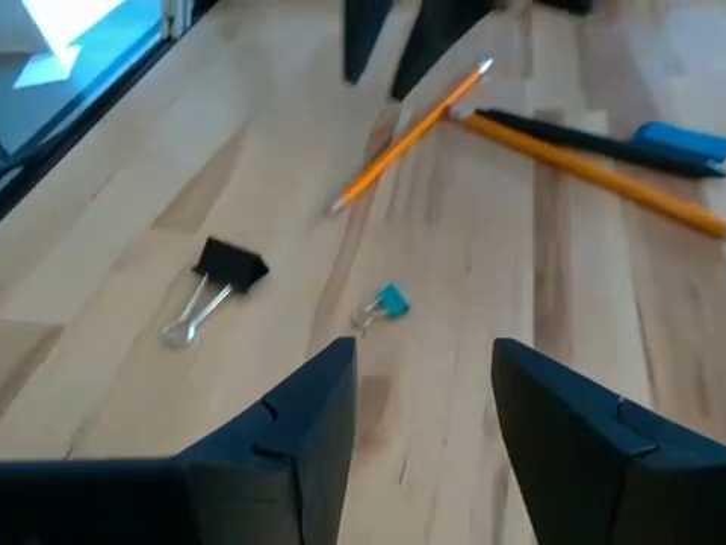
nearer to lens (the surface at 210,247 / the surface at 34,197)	The surface at 210,247.
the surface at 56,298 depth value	257 mm.
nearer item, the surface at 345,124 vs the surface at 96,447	The surface at 96,447.
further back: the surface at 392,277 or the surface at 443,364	The surface at 392,277.
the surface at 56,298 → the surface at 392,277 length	173 mm.
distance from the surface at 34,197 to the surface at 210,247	153 mm.
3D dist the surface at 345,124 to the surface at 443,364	193 mm.
